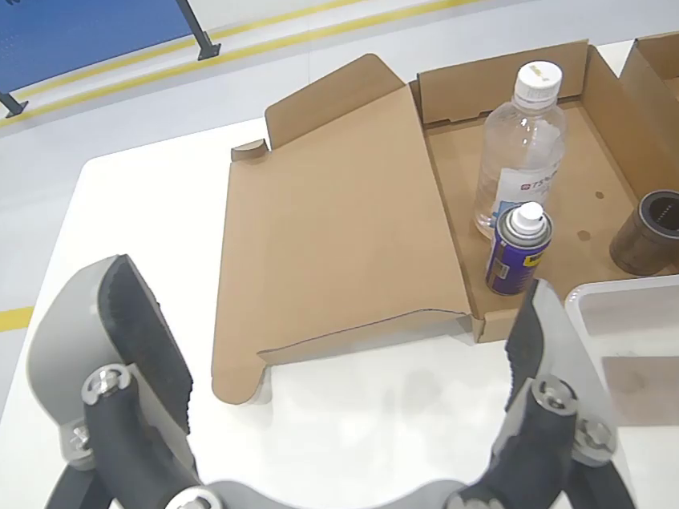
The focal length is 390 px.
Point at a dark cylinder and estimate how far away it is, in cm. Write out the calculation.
Position in the image: (664, 221)
Edge pixels: (632, 211), (678, 254)
Span in pixels = sqrt((678 - 632)^2 + (254 - 211)^2) = 63 px
True span ≈ 5.3 cm
Distance from the camera = focal length * true span / span in pixels = 390 * 5.3 / 63 = 32.8 cm
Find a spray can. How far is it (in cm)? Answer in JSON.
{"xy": [522, 239], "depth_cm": 30.1}
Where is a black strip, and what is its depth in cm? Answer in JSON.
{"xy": [6, 98], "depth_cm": 253.7}
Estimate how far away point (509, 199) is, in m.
0.341
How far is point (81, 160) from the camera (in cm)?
206.1
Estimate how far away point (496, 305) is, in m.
0.378
